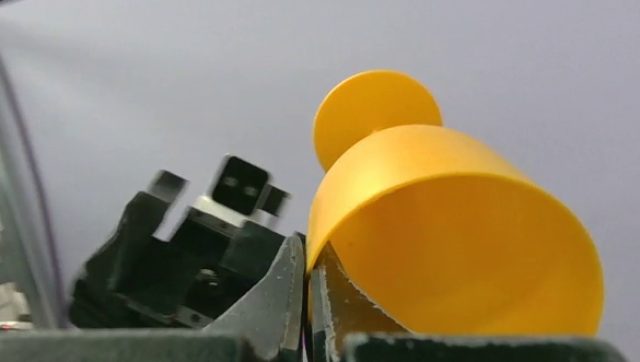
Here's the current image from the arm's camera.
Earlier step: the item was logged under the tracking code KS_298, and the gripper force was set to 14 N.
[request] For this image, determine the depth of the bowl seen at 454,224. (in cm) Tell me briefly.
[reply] Approximately 17.1 centimetres.
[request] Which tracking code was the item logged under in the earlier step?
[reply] KS_298
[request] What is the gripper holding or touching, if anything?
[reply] A yellow-orange goblet-shaped cup
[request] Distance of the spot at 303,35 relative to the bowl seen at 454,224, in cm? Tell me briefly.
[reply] About 55.9 centimetres.
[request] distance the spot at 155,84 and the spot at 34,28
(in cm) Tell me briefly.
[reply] 19.9 centimetres
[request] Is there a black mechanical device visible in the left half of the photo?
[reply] Yes, a black mechanical device is visible there.
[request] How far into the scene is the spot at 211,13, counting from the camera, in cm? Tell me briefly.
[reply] Roughly 68.0 centimetres.
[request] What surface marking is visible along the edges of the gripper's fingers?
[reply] Scuffed, worn edges
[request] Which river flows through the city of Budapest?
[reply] The Danube flows through Budapest.
